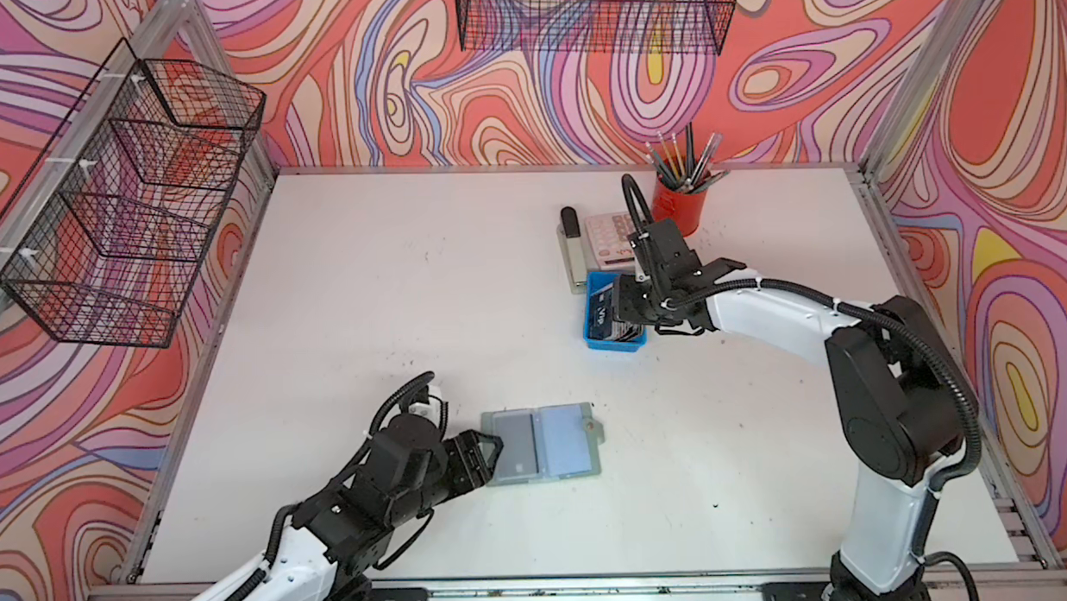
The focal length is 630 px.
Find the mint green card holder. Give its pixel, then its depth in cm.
(547, 442), 88.5 cm
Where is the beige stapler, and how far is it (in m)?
(570, 219), 1.093 m
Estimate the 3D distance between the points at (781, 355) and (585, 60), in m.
0.59
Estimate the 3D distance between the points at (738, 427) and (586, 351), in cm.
24.6
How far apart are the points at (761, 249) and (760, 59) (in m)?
0.33
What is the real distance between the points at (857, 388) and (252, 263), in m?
0.98
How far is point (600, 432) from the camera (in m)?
0.89
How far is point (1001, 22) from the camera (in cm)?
95.1
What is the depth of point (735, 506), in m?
0.84
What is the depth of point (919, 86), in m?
1.13
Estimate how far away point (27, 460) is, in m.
0.69
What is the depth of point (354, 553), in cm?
60.4
